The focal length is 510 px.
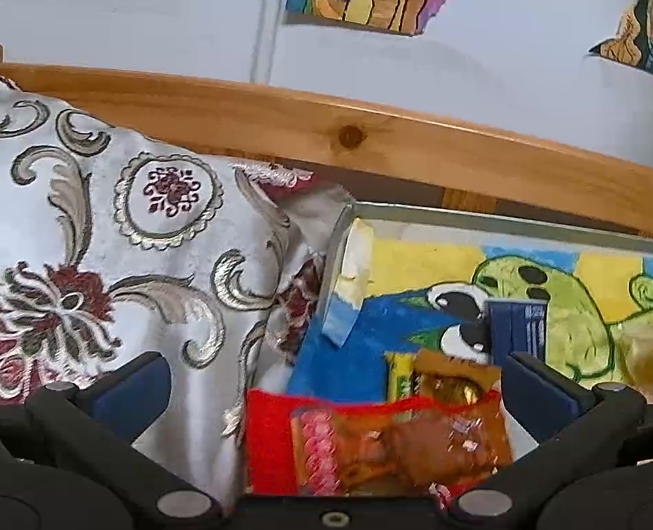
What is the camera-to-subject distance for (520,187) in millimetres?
399

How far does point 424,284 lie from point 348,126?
5.39 inches

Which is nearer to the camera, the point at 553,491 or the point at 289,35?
the point at 553,491

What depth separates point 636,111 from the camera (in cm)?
42.0

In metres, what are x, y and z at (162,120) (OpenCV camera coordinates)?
(-0.139, -0.120, 0.406)

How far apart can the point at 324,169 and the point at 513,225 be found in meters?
0.16

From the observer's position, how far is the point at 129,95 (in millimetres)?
400

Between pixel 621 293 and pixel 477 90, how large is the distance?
0.22 metres

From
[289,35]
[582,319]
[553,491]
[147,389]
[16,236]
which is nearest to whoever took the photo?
[553,491]

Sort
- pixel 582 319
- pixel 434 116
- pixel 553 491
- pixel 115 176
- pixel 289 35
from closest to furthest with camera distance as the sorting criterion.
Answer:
pixel 553 491 < pixel 115 176 < pixel 582 319 < pixel 434 116 < pixel 289 35

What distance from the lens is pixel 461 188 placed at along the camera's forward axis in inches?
16.03

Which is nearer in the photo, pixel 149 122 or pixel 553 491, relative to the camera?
pixel 553 491

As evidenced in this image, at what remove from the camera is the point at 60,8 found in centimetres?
43.2

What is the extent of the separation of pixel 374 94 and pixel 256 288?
24.0 centimetres

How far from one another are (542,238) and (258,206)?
0.24 m

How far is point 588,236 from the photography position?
15.77 inches

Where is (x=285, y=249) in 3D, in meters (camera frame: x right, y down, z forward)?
(-0.027, -0.010, 0.345)

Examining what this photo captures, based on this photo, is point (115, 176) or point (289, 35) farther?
point (289, 35)

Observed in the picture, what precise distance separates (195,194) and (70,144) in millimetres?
85

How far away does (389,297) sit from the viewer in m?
0.37

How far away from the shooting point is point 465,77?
0.43m

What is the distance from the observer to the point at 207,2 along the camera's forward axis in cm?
42.3

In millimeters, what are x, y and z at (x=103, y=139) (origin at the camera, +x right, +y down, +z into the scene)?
(-139, -76, 291)
